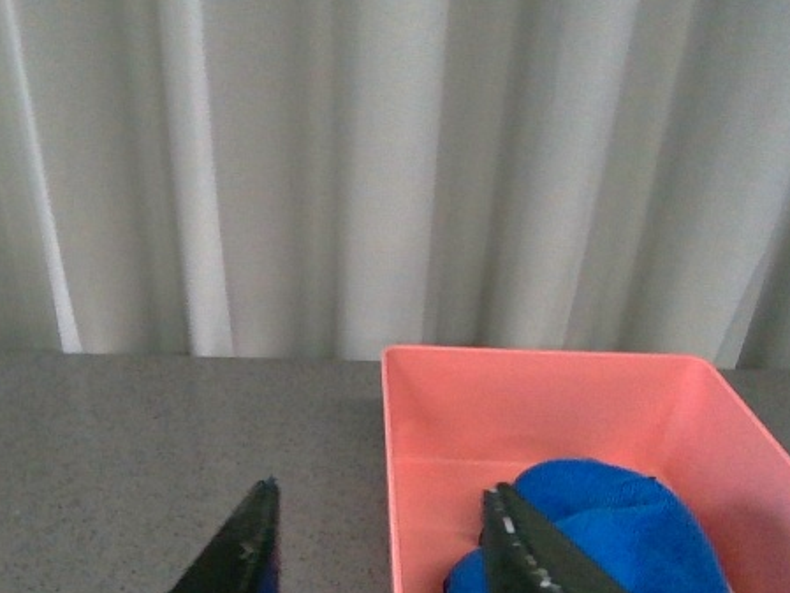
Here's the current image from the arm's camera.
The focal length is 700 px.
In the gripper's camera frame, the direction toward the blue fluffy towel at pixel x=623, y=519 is down.
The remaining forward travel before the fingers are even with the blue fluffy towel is 21.1 centimeters.
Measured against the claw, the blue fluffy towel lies right.
